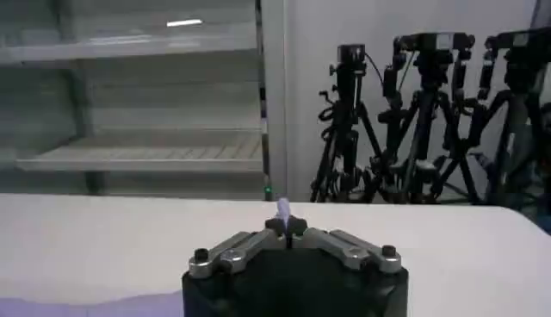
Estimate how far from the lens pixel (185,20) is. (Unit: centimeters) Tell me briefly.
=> It's roughly 115.0 cm from the lens.
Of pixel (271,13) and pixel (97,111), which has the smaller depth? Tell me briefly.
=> Pixel (271,13), I think.
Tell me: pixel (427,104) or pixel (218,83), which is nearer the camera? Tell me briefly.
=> Pixel (427,104), by the look of it.
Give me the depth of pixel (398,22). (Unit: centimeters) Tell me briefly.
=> 121.2 cm from the camera.
